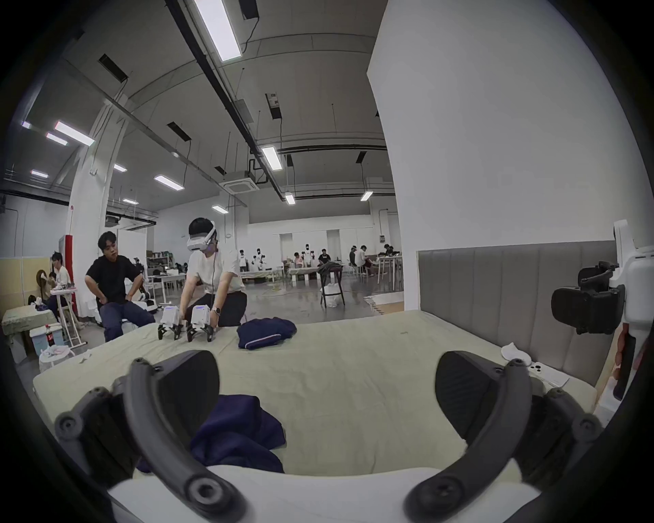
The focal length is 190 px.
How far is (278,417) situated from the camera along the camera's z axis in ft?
1.21

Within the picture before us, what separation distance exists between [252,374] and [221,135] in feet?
23.93

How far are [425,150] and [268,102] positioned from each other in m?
5.45

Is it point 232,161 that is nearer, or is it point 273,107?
point 273,107

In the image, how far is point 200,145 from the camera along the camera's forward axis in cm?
518.1

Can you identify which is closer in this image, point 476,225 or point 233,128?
point 476,225

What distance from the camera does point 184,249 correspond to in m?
8.39

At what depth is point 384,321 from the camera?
3.374 ft

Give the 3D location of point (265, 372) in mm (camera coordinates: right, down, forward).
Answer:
(-214, 385, 584)

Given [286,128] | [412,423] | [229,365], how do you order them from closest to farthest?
[412,423], [229,365], [286,128]

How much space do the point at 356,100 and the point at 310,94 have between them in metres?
1.33

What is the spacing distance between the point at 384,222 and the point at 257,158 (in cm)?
644.8

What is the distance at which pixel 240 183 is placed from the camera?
17.144 feet

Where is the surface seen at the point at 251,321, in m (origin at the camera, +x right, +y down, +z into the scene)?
(-0.408, 0.323, 0.968)

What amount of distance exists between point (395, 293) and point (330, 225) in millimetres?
5588

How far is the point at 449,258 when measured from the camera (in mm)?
837

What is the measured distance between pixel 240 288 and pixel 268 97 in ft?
18.00

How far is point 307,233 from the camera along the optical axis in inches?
336.84

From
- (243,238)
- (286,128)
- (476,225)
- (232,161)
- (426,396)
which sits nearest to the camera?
(426,396)

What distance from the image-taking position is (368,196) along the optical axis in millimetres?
8289

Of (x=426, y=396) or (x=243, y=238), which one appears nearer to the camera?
(x=426, y=396)

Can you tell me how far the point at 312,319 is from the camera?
2811 millimetres

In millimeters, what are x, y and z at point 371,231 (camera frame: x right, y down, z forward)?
(2049, -1431, 8845)
